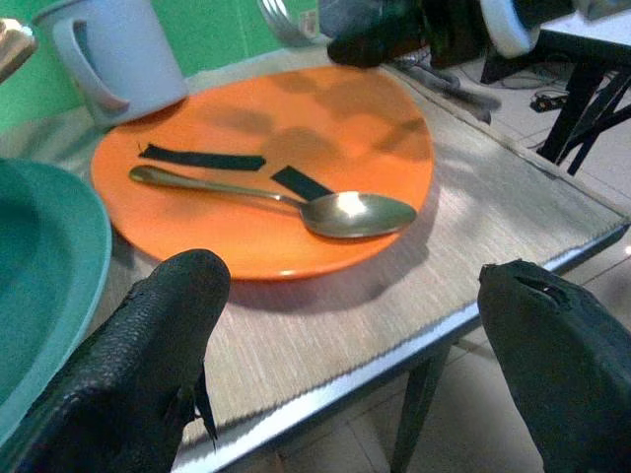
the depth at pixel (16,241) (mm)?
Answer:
Roughly 225 mm.
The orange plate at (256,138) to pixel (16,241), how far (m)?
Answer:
Close to 0.162 m.
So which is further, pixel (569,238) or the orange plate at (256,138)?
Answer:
The orange plate at (256,138) is deeper.
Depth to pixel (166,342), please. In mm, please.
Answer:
Depth: 69 mm.
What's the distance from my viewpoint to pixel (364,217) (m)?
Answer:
Approximately 0.206 m.
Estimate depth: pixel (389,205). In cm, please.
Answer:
21.1 cm from the camera.
